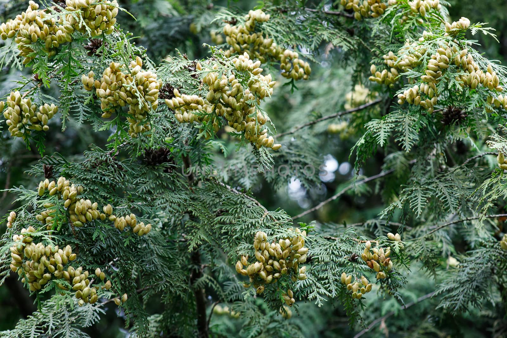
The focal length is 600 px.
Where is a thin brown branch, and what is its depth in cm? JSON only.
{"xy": [330, 117], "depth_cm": 46.4}
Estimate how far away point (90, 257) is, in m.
0.307
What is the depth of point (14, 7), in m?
0.477
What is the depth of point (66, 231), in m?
0.307
